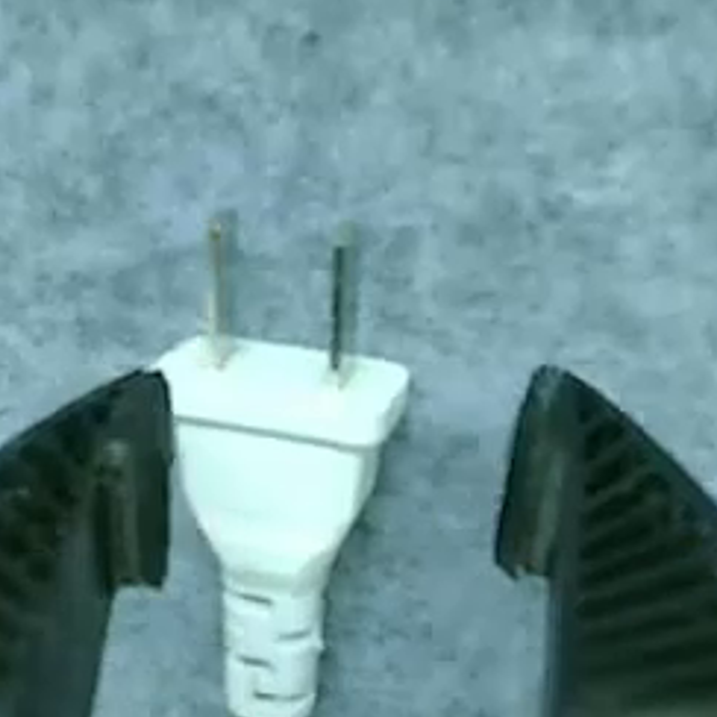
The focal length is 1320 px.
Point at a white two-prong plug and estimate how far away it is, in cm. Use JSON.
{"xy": [280, 424], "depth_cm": 12.7}
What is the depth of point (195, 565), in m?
0.145
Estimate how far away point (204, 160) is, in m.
0.136
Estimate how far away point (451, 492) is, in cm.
13.4
